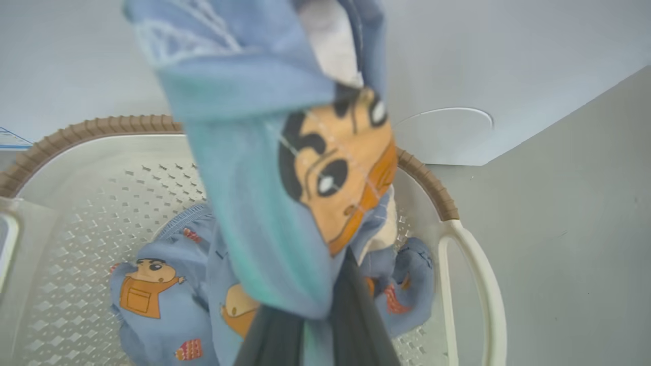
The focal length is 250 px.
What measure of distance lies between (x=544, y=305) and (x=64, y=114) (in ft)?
1.69

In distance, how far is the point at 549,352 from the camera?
0.27 m

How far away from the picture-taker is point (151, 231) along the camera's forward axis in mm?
228

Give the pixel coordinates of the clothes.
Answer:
(285, 151)

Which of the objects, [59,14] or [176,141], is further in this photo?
[176,141]

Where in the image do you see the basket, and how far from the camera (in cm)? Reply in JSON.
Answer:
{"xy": [422, 177], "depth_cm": 17.0}

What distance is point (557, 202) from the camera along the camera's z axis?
1.125ft

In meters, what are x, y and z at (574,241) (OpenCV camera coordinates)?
(0.339, 0.085, 0.325)

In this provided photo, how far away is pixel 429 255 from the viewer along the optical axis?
16.5 centimetres

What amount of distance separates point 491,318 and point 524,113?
0.18 m

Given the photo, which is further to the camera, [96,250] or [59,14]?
[96,250]

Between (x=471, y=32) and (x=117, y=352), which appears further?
(x=117, y=352)

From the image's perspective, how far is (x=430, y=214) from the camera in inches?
6.71

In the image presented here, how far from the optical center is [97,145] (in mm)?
155

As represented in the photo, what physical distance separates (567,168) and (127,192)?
559mm

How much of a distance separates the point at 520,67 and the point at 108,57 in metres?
0.25

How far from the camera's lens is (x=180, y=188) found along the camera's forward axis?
0.22 m

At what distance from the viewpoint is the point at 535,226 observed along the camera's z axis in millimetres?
323

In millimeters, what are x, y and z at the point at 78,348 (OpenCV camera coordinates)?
(-181, 125, 170)
